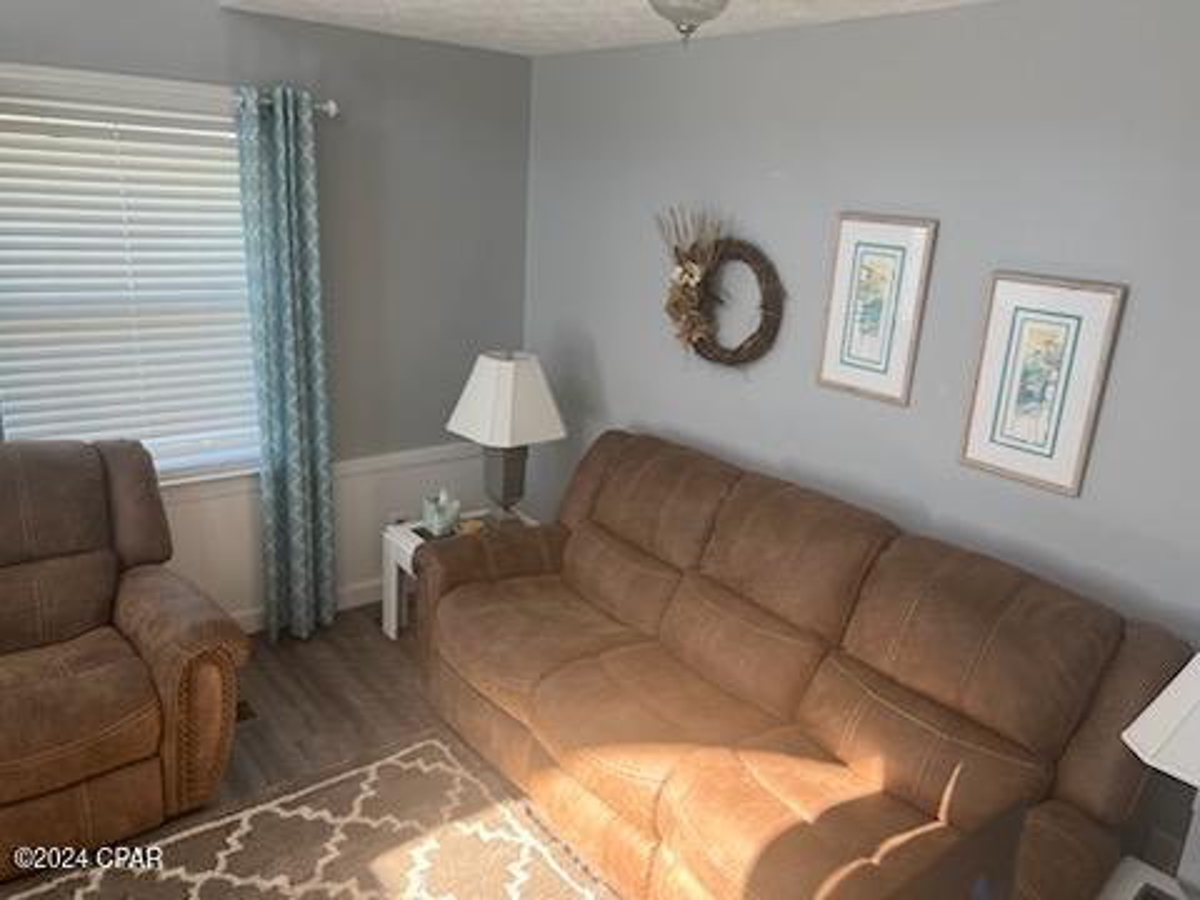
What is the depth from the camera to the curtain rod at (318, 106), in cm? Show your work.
Edge pixels: (239, 100), (340, 108)
Real span across the view ≈ 37.0 cm
Span in the image = sqrt((340 - 239)^2 + (108 - 100)^2) = 101 px
Focal length ≈ 880 px
Depth = focal length * real span / span in the image = 880 * 37.0 / 101 = 322.4 cm
